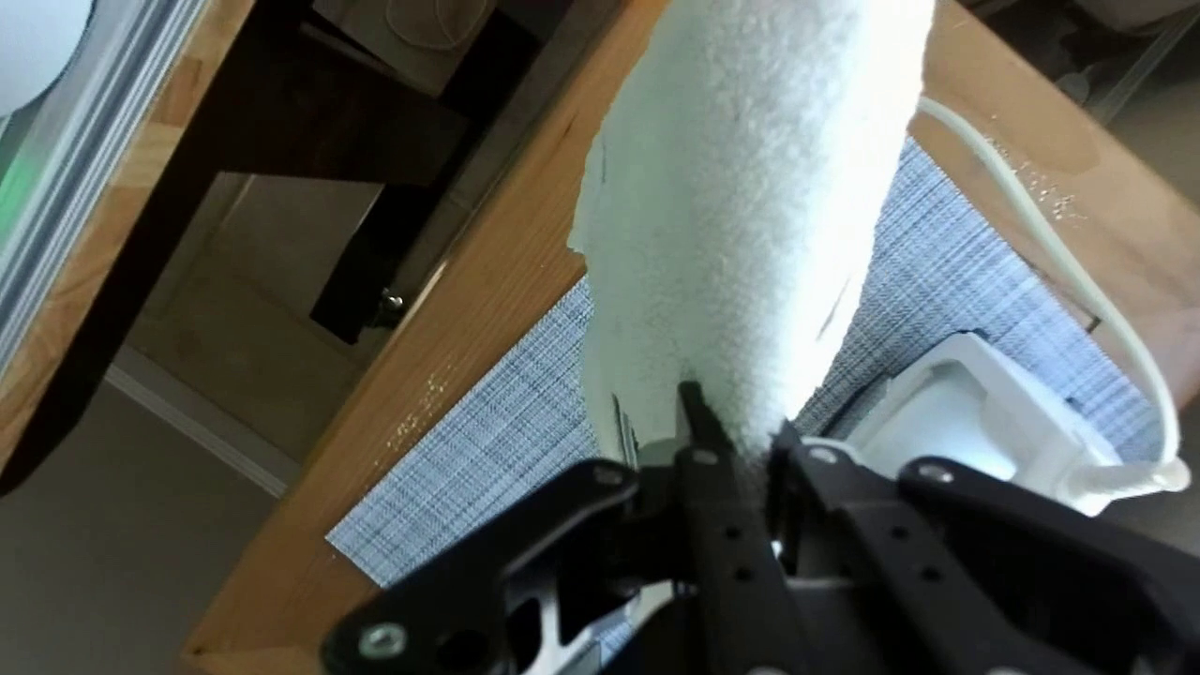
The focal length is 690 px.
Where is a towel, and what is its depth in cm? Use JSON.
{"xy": [731, 217], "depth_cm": 16.4}
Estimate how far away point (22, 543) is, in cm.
76.0
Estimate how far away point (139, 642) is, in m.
0.746
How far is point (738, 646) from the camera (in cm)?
7.4
